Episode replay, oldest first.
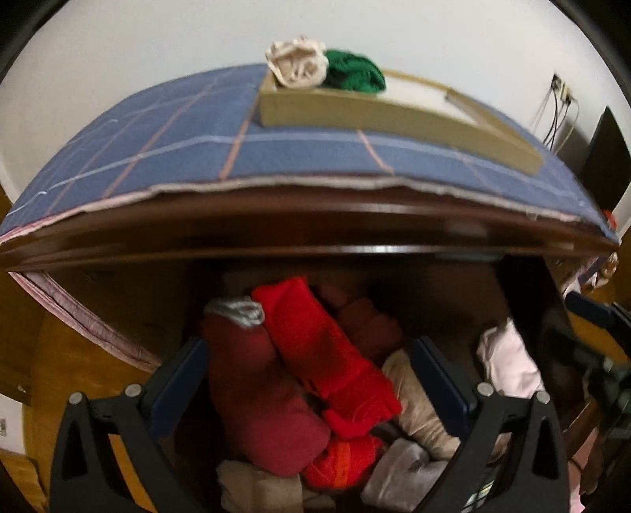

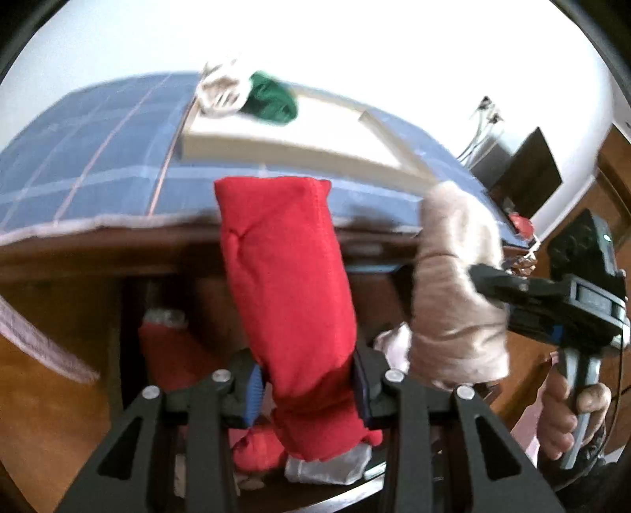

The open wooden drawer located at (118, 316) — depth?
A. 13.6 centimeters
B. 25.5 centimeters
A

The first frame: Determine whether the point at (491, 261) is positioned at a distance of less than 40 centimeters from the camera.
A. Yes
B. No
A

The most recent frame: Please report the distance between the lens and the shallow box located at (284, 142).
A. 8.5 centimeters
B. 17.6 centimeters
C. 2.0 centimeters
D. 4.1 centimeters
B

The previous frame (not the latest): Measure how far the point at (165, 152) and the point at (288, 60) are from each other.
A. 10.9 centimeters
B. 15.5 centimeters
B

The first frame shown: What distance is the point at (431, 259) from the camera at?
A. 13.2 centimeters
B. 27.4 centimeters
B

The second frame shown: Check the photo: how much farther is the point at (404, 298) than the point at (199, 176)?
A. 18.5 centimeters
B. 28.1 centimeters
A

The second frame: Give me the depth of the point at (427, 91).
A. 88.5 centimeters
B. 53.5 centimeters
B

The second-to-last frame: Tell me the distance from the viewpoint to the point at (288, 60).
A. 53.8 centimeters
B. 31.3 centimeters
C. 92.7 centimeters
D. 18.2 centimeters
D

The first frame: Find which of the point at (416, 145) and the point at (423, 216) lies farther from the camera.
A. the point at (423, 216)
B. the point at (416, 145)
B

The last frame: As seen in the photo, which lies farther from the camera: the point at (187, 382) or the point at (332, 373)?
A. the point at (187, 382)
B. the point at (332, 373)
A

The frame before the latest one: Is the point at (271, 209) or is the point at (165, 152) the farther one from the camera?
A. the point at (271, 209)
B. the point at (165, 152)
B

